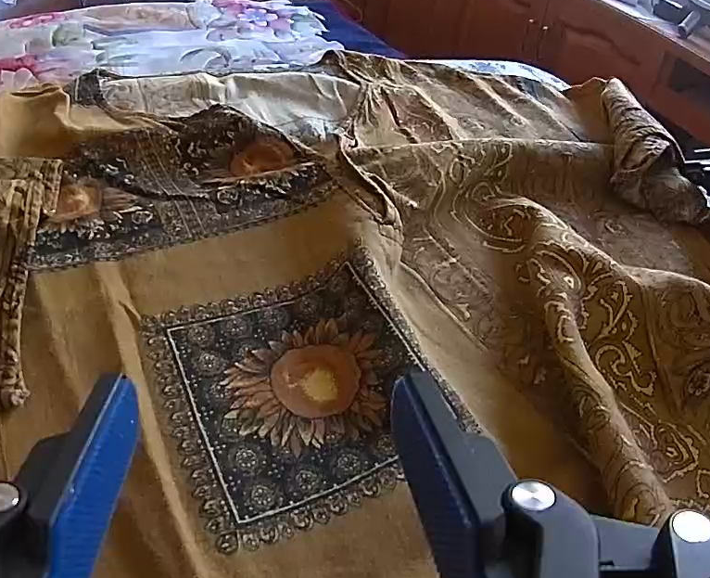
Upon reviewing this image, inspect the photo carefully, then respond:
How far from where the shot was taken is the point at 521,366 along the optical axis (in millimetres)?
235

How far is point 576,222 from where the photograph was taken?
330mm

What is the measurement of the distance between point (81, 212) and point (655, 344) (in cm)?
27.7

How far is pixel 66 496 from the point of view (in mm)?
73

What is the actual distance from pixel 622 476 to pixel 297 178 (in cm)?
20.5

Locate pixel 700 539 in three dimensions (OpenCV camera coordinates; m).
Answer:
(0.053, 0.038, 0.068)

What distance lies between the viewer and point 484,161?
315 millimetres

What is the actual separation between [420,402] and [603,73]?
1489mm

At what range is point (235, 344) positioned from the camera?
0.709ft

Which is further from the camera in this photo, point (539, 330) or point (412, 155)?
point (412, 155)

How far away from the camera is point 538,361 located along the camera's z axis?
238 mm

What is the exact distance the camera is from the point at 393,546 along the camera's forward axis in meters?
0.169

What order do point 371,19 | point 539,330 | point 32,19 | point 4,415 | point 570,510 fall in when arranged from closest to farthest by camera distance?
point 570,510 < point 4,415 < point 539,330 < point 32,19 < point 371,19

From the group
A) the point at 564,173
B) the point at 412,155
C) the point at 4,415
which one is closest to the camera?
the point at 4,415

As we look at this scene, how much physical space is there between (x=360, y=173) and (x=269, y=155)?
0.178 ft

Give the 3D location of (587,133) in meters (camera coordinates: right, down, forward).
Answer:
(0.193, -0.121, 0.427)

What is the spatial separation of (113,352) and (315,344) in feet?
0.256

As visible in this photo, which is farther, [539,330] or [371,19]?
[371,19]

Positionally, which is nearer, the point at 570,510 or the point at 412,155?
the point at 570,510

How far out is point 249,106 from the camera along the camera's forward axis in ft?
1.160

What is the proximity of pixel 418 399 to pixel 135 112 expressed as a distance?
0.284 metres

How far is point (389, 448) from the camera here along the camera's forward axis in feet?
0.631

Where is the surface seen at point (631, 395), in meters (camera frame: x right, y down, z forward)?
(0.124, 0.049, 0.230)
